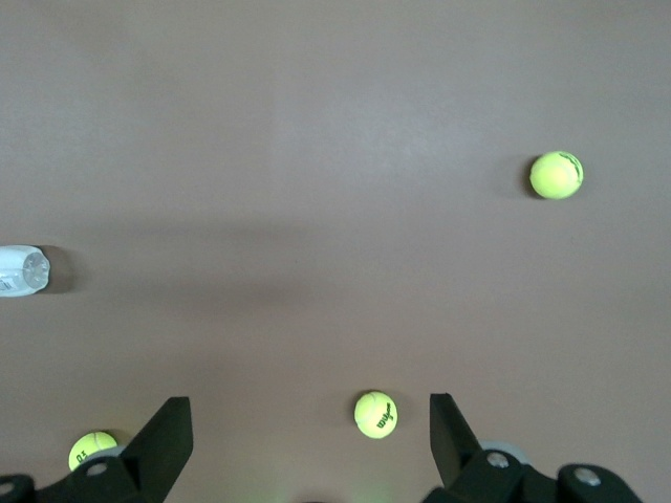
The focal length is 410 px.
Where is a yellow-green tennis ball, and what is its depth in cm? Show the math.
Pixel: (556, 177)
Edges: (556, 152), (556, 198)
Size in pixels = 198 - 152 = 46 px
Actual size ≈ 6.5 cm
Depth = focal length × actual size / size in pixels = 410 × 6.5 / 46 = 57.9 cm
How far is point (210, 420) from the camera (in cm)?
68.6
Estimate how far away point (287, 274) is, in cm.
63.8
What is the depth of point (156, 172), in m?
0.60
